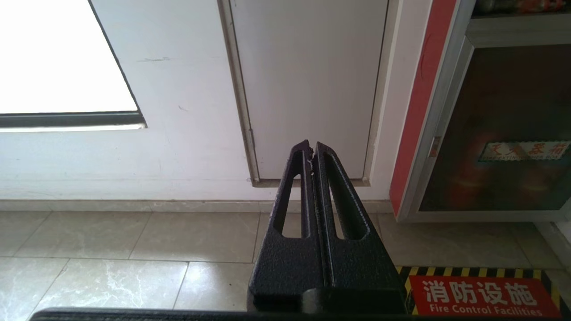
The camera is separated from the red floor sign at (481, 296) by 43.9 inches.
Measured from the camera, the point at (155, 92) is 43.9 inches away.
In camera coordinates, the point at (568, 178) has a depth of 40.7 inches.
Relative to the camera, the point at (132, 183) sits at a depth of 57.8 inches.
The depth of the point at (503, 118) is 35.1 inches.
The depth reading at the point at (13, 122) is 51.6 inches.
